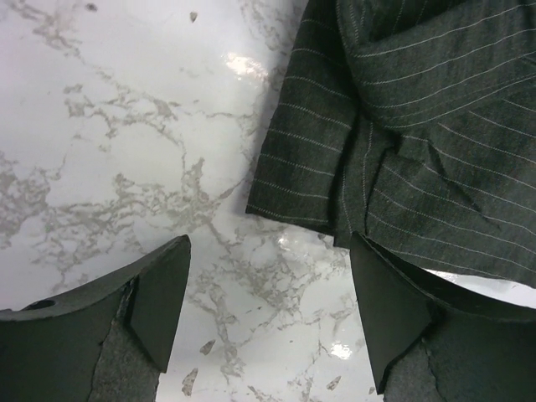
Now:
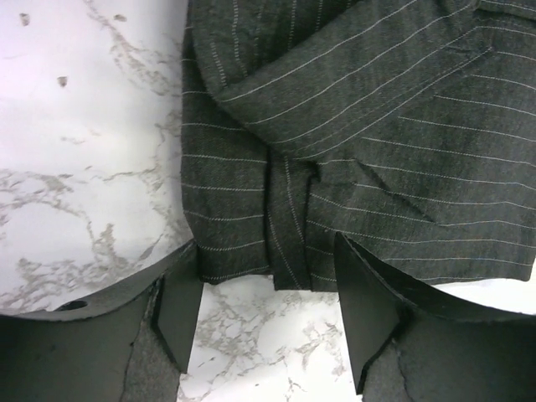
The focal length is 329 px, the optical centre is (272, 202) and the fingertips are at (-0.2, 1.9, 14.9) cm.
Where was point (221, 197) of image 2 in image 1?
[310, 148]
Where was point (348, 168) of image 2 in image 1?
[421, 147]
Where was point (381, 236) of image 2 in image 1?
[433, 216]
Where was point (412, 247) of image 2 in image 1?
[455, 232]
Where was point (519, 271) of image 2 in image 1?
[531, 278]
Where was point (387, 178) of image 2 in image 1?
[446, 165]
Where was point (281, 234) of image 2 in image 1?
[349, 196]
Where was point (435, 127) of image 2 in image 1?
[496, 127]
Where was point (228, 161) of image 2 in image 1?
[322, 119]
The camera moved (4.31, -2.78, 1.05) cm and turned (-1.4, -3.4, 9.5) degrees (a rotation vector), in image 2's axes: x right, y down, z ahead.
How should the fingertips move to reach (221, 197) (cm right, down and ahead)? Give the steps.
Same point in image 1: (310, 148)
Lens distortion: small
With the camera's turn undone = (310, 148) rotated by (1.4, 3.4, -9.5) degrees = (320, 132)
Parallax in x = 320 − 221 = 99 px
Pixels from centre = 320 − 272 = 48 px
Depth = (focal length × move right − pixels from centre × move ahead) ÷ parallax = (329 × 4.31 − 48 × 1.05) ÷ 99 = (1417.99 − 50.4) ÷ 99 = 1367.59 ÷ 99 = 13.8 cm
Right of the camera = (x − centre x) × depth ÷ focal length = (221 − 272) × 13.8 ÷ 329 = -2.1 cm
Down from the camera = (y − centre y) × depth ÷ focal length = (197 − 202) × 13.8 ÷ 329 = -0.2 cm
From the fingertips = (right, down, depth) − fingertips = (-2.1, -0.2, 13.8) − (-0.2, 1.9, 14.9) = (-1.9, -2.1, -1.1) cm
If I closed now, would that point be between the fingertips? no
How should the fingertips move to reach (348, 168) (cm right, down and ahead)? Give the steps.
Same point in image 1: (421, 147)
Lens distortion: small
With the camera's turn undone = (421, 147) rotated by (1.4, 3.4, -9.5) degrees = (434, 111)
Parallax in x = 434 − 348 = 86 px
Pixels from centre = 434 − 272 = 162 px
Depth = (focal length × move right − pixels from centre × move ahead) ÷ parallax = (329 × 4.31 − 162 × 1.05) ÷ 86 = (1417.99 − 170.1) ÷ 86 = 1247.89 ÷ 86 = 14.5 cm
Right of the camera = (x − centre x) × depth ÷ focal length = (348 − 272) × 14.5 ÷ 329 = 3.3 cm
Down from the camera = (y − centre y) × depth ÷ focal length = (168 − 202) × 14.5 ÷ 329 = -1.5 cm
From the fingertips = (right, down, depth) − fingertips = (3.3, -1.5, 14.5) − (-0.2, 1.9, 14.9) = (3.5, -3.4, -0.4) cm
If I closed now, would that point be between the fingertips? no
